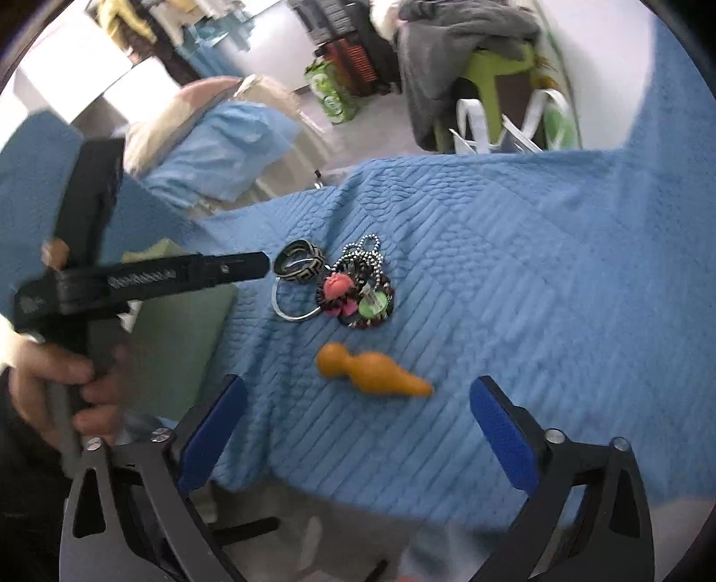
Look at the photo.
range to the spot at pixel [577, 363] - 6 inches
the spot at pixel [482, 304] / the green bead at [374, 307] distance - 3 inches
the green bead at [374, 307] distance to camera - 8 inches
the spot at pixel [280, 246] z distance from camera - 12 inches
the spot at pixel [482, 304] camera depth - 8 inches
the spot at pixel [213, 252] distance from viewpoint - 15 inches
camera-to-spot at pixel [130, 327] distance - 8 inches
closer: the spot at pixel [545, 296] or the spot at pixel [543, 156] - the spot at pixel [545, 296]
